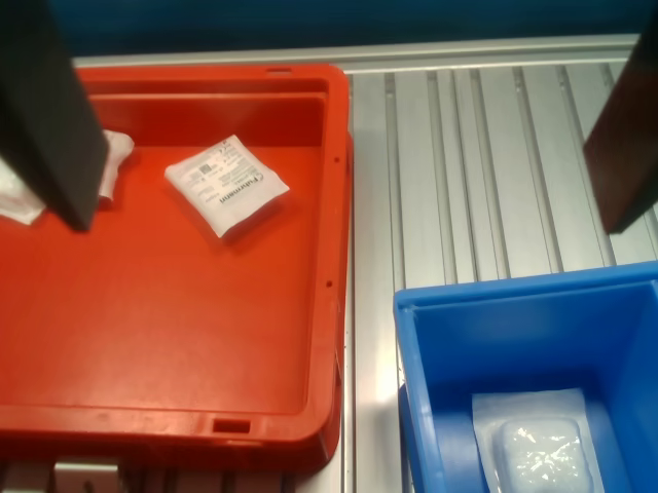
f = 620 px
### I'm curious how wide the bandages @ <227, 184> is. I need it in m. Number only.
0.066

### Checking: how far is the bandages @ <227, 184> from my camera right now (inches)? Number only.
20.2

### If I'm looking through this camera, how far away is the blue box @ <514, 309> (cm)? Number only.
35.1

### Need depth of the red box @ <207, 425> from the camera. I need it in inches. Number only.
14.1

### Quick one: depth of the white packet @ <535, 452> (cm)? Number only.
37.9

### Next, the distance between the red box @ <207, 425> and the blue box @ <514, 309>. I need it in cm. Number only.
18.5

